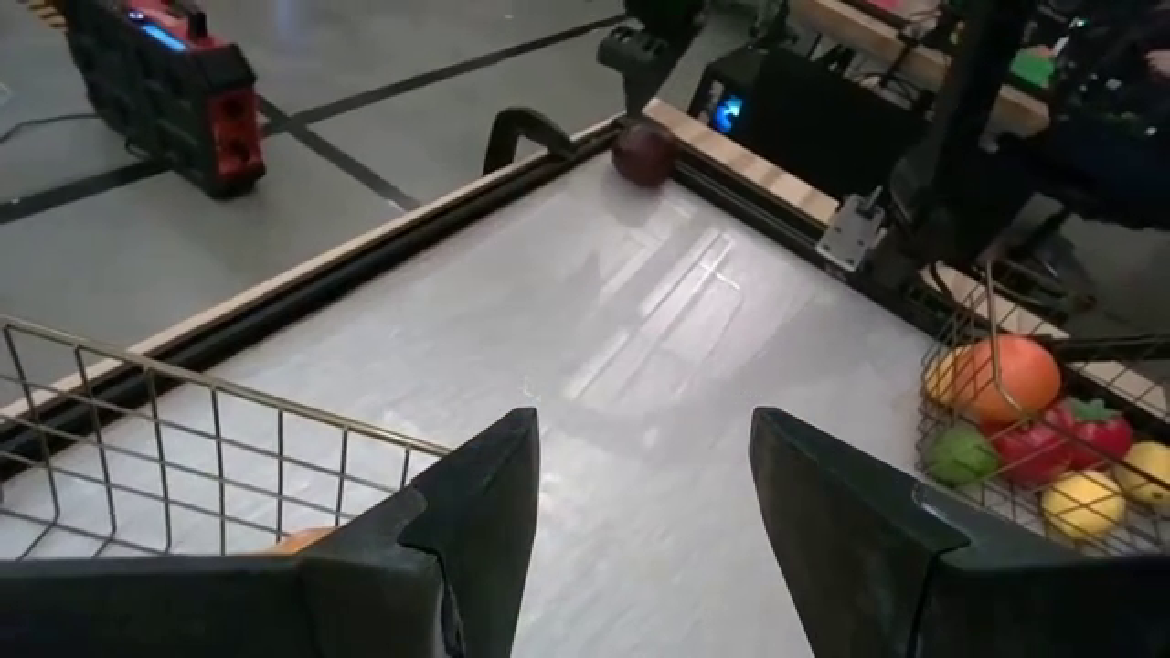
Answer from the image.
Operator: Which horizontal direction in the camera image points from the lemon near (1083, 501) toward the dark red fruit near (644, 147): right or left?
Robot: Left
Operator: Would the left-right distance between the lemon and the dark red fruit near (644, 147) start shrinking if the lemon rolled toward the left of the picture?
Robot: Yes
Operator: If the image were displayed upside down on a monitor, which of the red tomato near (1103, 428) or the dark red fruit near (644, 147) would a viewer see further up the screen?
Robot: The red tomato
